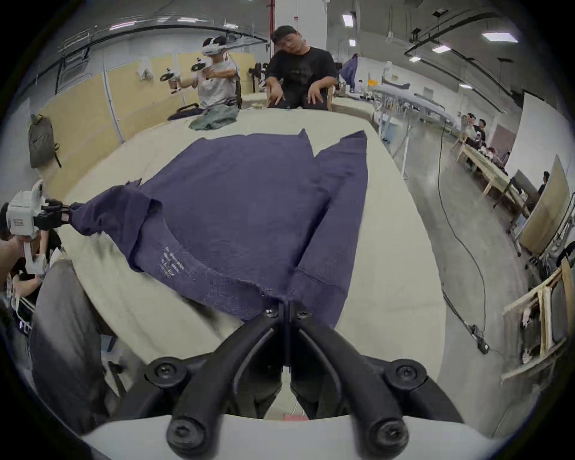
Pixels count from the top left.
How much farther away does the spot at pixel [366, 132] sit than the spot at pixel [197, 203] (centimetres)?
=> 33.7 centimetres.
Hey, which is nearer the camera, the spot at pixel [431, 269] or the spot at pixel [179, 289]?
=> The spot at pixel [179, 289].
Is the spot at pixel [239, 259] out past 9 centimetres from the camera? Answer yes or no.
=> Yes.
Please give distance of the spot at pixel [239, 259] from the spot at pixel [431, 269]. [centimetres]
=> 28.2 centimetres.
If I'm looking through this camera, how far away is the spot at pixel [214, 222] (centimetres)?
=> 24.8 centimetres.
